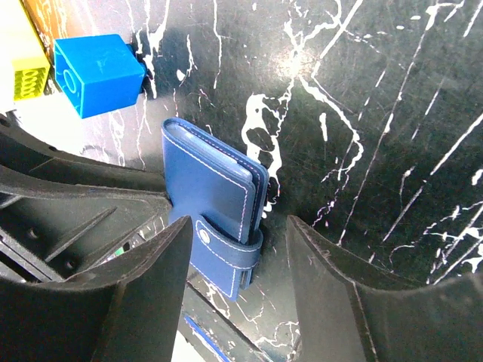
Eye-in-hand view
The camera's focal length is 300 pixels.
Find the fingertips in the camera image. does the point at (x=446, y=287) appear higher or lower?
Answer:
The point at (x=446, y=287) is lower in the camera image.
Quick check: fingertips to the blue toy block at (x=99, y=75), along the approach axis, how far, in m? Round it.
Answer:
Close to 0.07 metres.
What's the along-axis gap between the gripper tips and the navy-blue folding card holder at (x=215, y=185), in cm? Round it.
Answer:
Estimated 2 centimetres.
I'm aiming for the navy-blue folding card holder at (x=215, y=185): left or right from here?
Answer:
From what I can see, left.
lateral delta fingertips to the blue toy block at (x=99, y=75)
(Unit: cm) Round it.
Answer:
For the blue toy block at (x=99, y=75): 8 centimetres left.
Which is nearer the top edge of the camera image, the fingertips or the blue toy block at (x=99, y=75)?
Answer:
The blue toy block at (x=99, y=75) is closer to the top edge than the fingertips.
